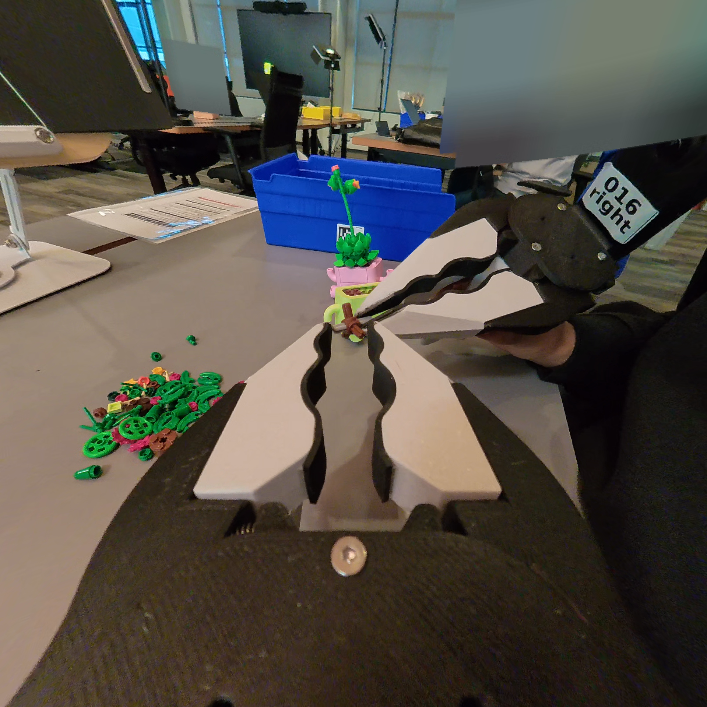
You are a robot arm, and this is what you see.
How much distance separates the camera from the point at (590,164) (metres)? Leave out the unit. 1.643
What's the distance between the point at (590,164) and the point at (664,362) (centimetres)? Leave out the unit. 210.8
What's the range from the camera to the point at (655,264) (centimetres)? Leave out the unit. 258.2
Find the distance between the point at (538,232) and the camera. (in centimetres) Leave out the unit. 17.6
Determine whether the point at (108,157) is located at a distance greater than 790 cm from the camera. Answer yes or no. No
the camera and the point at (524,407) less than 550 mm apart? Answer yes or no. Yes
